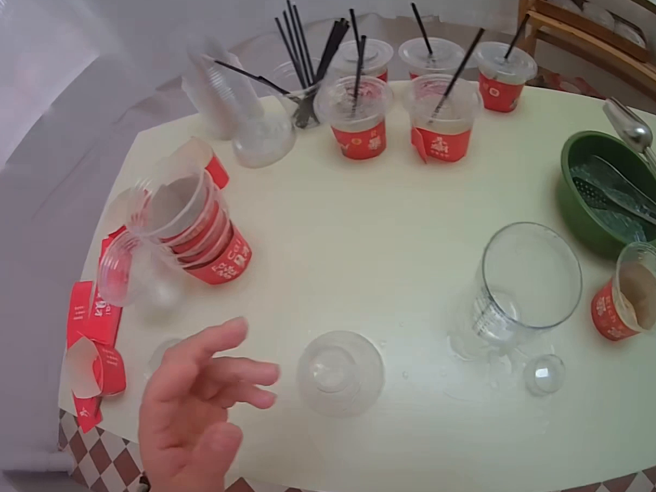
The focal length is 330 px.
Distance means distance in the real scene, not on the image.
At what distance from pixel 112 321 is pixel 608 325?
66.5 cm

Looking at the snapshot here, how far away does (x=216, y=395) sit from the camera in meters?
0.174

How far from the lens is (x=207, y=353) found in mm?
150

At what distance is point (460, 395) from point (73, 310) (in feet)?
2.040

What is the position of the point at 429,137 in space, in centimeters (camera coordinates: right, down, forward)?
(12.5, -13.7, 38.8)

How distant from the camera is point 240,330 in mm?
154

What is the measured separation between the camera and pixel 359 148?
42.9 centimetres

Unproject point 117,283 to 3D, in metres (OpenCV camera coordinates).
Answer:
(-0.282, 0.042, 0.381)

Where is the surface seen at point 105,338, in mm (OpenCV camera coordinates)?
(-352, 134, 423)

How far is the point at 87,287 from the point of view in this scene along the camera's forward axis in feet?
1.562

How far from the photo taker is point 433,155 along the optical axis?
0.420 meters

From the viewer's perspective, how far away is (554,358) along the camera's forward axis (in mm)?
268

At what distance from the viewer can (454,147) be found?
0.398 meters

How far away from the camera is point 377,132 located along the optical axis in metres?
0.409
